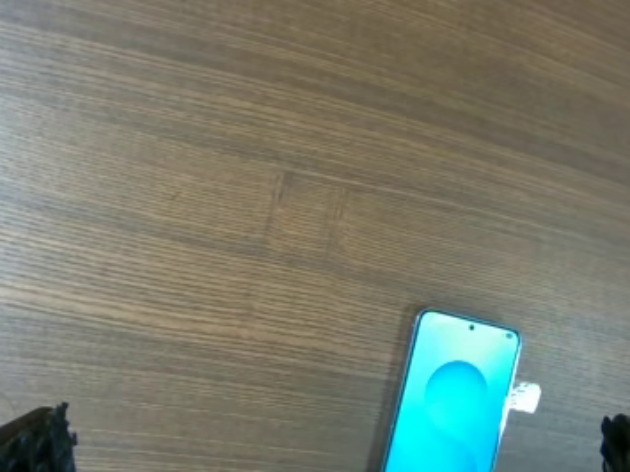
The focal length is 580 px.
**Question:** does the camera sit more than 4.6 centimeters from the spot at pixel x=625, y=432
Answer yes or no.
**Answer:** Yes

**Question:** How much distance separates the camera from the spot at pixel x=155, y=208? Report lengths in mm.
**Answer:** 305 millimeters

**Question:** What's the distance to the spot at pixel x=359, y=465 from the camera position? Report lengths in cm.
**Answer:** 32.6 centimeters

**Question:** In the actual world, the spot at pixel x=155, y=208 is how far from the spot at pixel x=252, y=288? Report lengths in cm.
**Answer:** 6.6 centimeters

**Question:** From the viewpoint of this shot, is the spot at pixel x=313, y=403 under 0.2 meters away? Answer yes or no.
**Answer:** No

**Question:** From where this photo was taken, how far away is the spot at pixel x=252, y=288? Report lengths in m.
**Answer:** 0.316 meters

